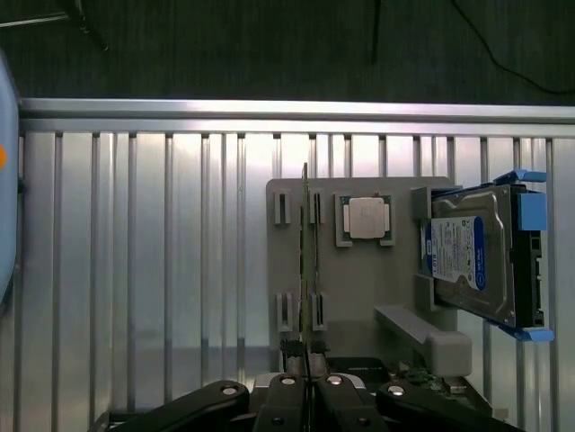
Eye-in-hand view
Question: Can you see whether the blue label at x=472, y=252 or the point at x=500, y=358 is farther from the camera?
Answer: Out of the blue label at x=472, y=252 and the point at x=500, y=358, the one further from the camera is the point at x=500, y=358.

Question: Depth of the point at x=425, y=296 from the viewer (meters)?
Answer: The z-distance from the camera to the point at x=425, y=296 is 0.365 m.

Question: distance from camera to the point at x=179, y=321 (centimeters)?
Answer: The distance from the camera to the point at x=179, y=321 is 38.4 cm.

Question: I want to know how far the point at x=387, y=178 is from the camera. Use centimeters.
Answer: The range from the camera to the point at x=387, y=178 is 39.4 cm.

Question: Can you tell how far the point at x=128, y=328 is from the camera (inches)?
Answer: Seen from the camera, the point at x=128, y=328 lies at a depth of 15.0 in.

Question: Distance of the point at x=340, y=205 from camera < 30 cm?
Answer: no

